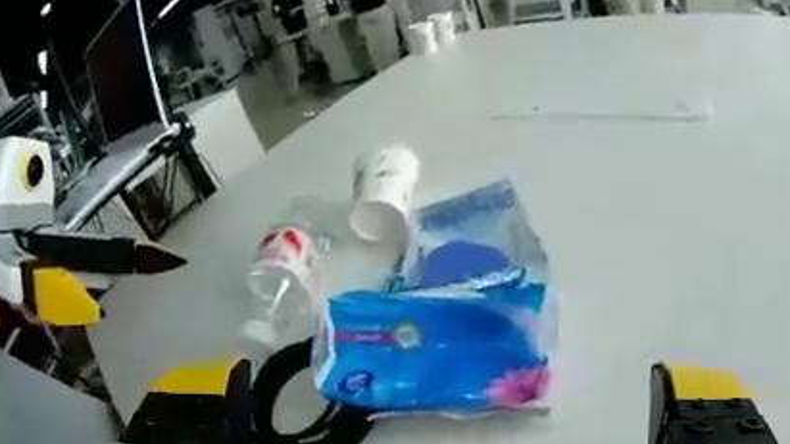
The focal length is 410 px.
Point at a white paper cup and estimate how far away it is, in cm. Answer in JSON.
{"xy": [389, 172], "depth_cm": 38.3}
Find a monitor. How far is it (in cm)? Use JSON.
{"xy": [127, 97], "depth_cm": 54.4}
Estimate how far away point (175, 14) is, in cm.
421.8
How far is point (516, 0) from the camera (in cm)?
282.1
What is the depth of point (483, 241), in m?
0.33
